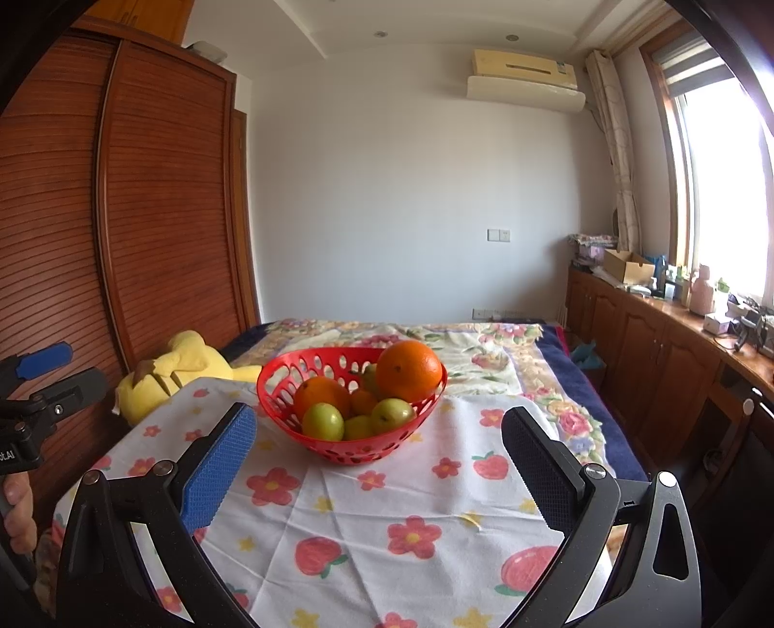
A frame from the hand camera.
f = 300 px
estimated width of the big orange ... 8 centimeters
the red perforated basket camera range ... 43 centimeters
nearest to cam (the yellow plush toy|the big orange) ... the big orange
